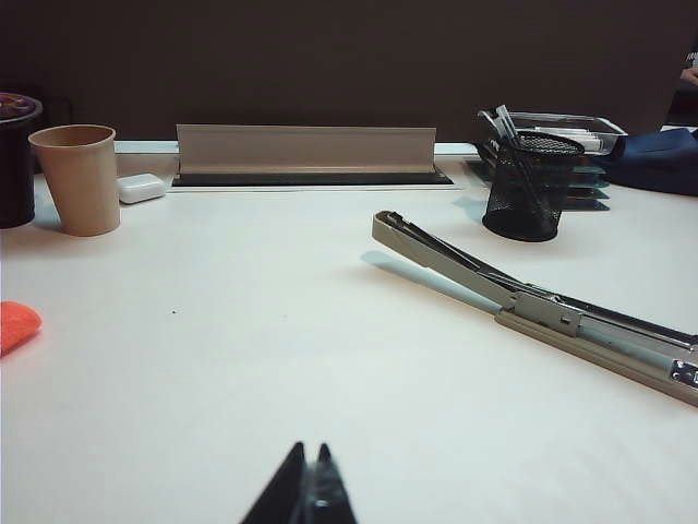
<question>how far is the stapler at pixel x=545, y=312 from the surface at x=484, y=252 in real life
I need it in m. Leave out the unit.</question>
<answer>0.138</answer>
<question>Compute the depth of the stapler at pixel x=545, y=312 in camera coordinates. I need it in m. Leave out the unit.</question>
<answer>0.382</answer>
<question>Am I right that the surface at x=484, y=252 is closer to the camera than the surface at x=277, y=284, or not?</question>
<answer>No.</answer>
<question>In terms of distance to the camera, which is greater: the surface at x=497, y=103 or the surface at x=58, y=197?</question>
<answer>surface at x=497, y=103</answer>
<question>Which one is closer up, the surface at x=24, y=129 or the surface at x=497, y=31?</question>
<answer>surface at x=24, y=129</answer>
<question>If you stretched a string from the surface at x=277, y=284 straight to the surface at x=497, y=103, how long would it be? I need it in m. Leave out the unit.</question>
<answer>0.513</answer>
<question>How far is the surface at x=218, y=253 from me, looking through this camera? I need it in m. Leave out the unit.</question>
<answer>0.479</answer>
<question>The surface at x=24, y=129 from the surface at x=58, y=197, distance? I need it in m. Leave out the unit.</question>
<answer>0.068</answer>
